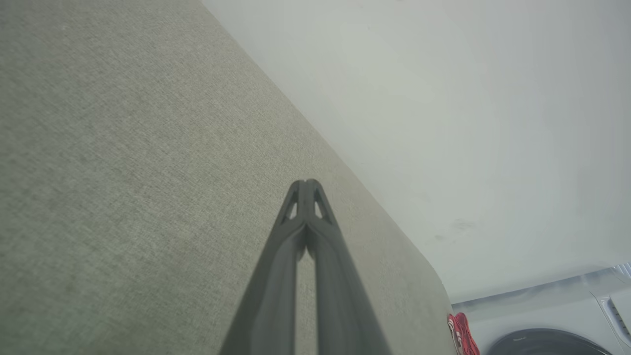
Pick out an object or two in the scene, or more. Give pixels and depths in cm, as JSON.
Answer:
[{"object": "washing machine", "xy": [542, 342], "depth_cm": 89.9}]

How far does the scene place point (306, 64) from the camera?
22.96 inches

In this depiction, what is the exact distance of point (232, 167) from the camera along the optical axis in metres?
0.228

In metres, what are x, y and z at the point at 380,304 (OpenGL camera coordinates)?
(0.083, -0.173, -0.308)

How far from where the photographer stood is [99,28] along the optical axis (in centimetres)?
18.7

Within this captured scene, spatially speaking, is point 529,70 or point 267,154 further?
point 529,70

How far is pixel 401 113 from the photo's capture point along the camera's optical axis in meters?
0.623

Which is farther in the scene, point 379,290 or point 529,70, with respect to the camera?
point 529,70

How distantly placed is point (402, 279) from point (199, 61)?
0.422 meters

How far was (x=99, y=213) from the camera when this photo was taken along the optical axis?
0.450 feet

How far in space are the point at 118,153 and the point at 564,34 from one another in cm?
78.8

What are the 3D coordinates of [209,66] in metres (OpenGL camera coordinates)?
(-0.122, 0.118, -0.275)

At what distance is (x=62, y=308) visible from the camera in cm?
10.9

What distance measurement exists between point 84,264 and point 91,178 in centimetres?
5.0

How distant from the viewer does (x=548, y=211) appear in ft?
2.460

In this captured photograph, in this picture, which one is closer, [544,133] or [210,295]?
[210,295]

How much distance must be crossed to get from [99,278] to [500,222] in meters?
1.011

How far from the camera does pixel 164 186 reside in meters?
0.172
